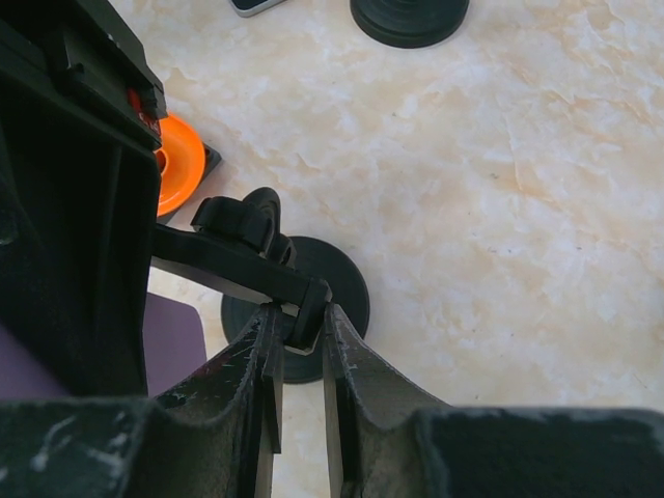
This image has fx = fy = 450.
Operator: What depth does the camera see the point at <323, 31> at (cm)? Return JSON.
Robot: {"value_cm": 42.9}
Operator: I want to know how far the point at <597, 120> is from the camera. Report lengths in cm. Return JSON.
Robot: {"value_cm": 39.7}
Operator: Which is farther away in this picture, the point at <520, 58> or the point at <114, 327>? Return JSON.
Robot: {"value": "point at <520, 58>"}
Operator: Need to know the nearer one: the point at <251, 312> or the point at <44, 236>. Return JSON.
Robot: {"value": "point at <44, 236>"}
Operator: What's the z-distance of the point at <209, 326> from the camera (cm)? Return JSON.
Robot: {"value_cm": 34.5}
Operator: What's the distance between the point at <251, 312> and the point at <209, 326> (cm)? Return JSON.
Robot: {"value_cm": 3.8}
